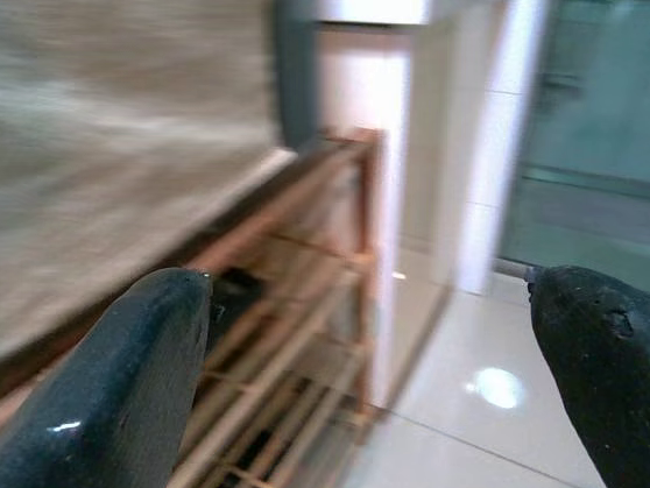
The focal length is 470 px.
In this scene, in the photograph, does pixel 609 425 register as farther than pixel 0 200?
No

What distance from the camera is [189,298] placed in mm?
85

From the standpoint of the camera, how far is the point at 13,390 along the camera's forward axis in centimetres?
25.2

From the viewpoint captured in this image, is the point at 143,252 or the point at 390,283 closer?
the point at 143,252

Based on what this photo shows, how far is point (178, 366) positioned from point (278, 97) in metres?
0.36

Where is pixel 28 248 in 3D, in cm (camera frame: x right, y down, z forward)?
(-15.0, 0.2, 24.0)

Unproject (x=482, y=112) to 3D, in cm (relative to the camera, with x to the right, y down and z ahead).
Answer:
(33.5, -28.1, 98.8)

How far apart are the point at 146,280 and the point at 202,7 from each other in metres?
0.27

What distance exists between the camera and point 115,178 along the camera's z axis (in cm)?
27.3

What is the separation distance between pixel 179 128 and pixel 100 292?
0.11m

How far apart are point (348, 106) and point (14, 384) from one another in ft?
1.58

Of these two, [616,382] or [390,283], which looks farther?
[390,283]

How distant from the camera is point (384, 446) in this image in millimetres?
893

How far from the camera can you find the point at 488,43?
895 mm

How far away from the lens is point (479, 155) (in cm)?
104.0

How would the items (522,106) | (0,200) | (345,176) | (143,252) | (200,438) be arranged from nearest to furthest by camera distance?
1. (0,200)
2. (143,252)
3. (200,438)
4. (345,176)
5. (522,106)

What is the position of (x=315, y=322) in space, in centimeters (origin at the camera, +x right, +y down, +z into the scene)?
(-1.3, 9.6, 59.1)

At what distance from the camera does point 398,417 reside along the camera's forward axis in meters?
0.94

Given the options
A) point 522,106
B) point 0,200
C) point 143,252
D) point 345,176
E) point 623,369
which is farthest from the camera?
point 522,106

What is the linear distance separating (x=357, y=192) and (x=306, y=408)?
1.070 feet

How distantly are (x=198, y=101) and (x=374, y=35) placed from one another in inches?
12.33

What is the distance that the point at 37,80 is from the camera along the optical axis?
22.4cm

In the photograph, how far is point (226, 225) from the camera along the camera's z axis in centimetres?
37.9
